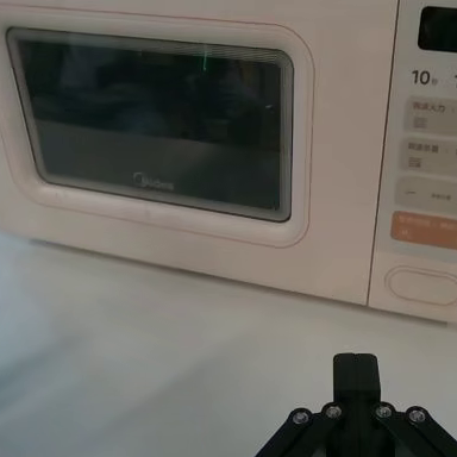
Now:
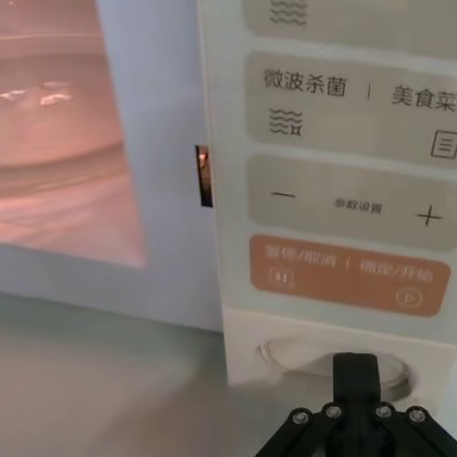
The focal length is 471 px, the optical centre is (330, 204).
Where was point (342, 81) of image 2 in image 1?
[437, 147]
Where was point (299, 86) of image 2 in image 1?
[421, 148]
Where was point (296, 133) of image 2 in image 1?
[418, 166]
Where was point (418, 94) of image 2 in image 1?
out of view
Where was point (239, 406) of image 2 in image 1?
[370, 318]
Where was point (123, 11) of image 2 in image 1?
[359, 122]
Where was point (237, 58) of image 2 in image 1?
[399, 139]
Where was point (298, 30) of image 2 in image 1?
[422, 129]
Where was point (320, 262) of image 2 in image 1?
[423, 224]
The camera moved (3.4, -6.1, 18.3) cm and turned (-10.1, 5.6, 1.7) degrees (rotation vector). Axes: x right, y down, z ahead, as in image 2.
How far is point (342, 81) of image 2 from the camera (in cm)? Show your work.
Same point in image 1: (437, 147)
Lens distortion: small
Corrected for the turn = (437, 147) rotated by (10.1, -5.6, -1.7) degrees = (390, 59)
Parallax in x = 390 - 342 = 48 px
Pixels from centre = 390 - 330 = 60 px
Depth = (focal length · move right - pixels from centre · move ahead) / parallax = (471 · 3.4 - 60 · 18.3) / 48 = (1601.4 - 1098) / 48 = 503.4 / 48 = 10.5 cm
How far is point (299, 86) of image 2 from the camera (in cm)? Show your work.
Same point in image 1: (421, 148)
Lens distortion: small
Corrected for the turn = (421, 148) rotated by (10.1, -5.6, -1.7) degrees = (373, 60)
Parallax in x = 373 - 299 = 74 px
Pixels from centre = 373 - 330 = 43 px
Depth = (focal length · move right - pixels from centre · move ahead) / parallax = (471 · 3.4 - 43 · 18.3) / 74 = (1601.4 - 786.9) / 74 = 814.5 / 74 = 11.0 cm
